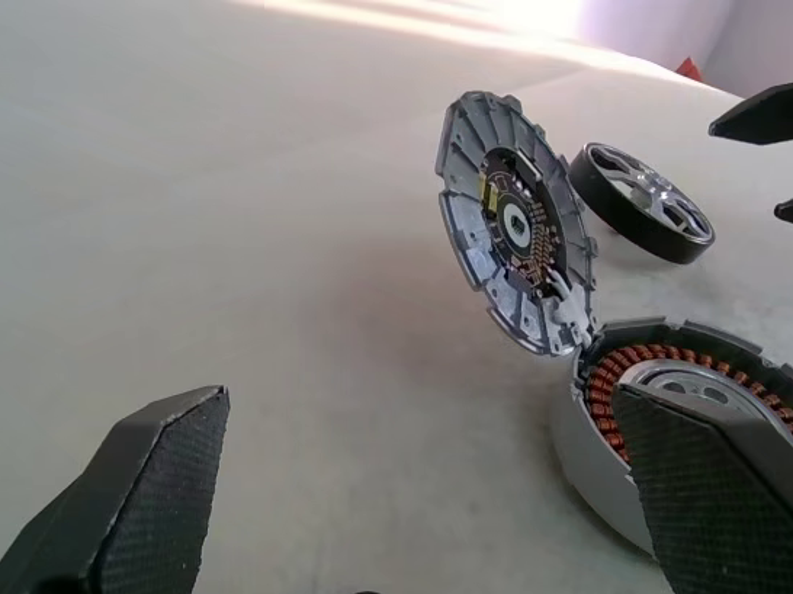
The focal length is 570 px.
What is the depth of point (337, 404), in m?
0.195
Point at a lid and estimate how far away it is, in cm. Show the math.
Pixel: (510, 209)
Opposite edges: (468, 92), (564, 355)
Apparent size = √((564 - 468)² + (355 - 92)²) = 280 px
Actual size ≈ 9.0 cm
Depth = focal length · actual size / apparent size = 570 · 9.0 / 280 = 18.3 cm
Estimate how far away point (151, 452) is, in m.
0.070
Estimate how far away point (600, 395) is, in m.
0.188
